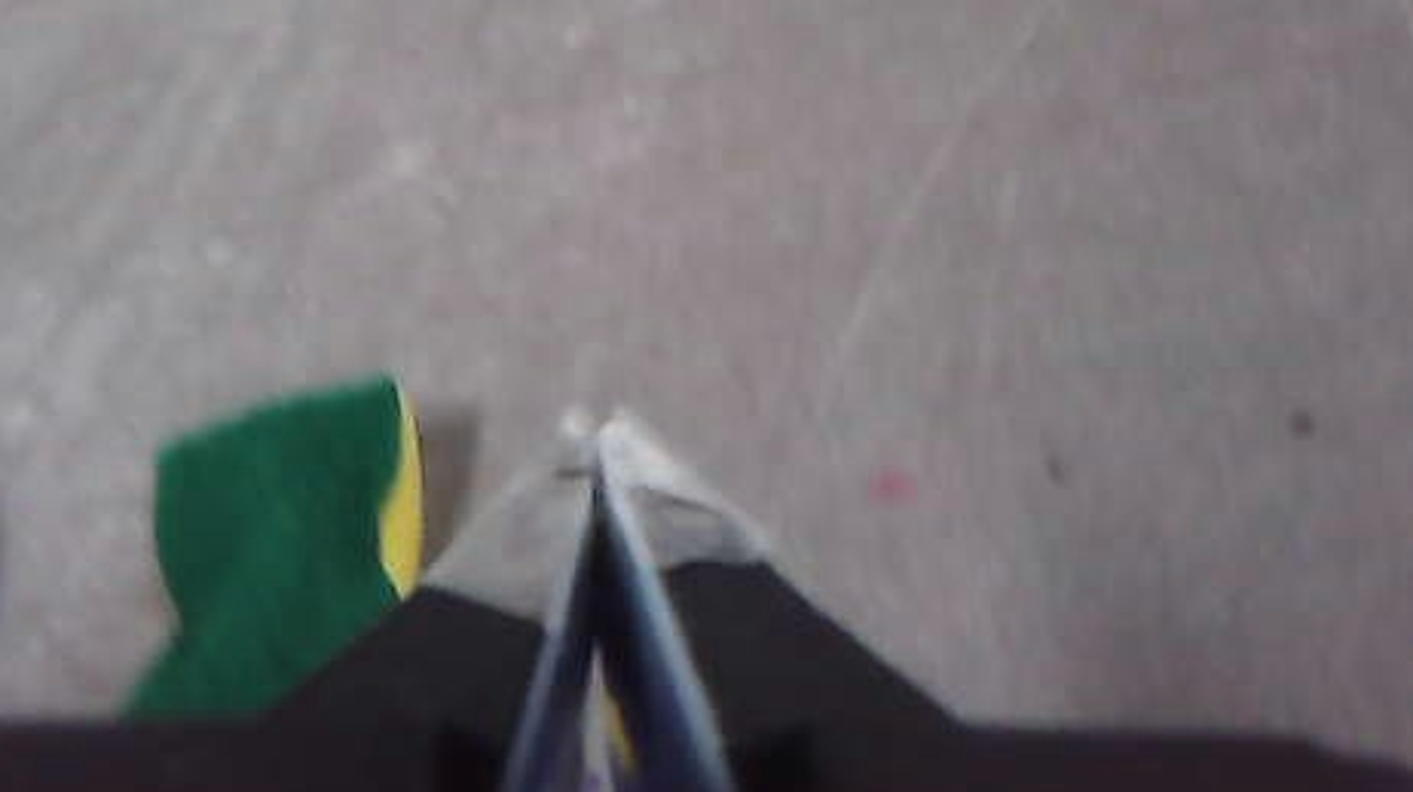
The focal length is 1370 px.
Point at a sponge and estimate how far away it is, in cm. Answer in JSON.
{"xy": [285, 503], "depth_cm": 33.5}
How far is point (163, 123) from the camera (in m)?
0.596
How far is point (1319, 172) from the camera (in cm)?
36.3
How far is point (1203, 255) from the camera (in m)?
0.352
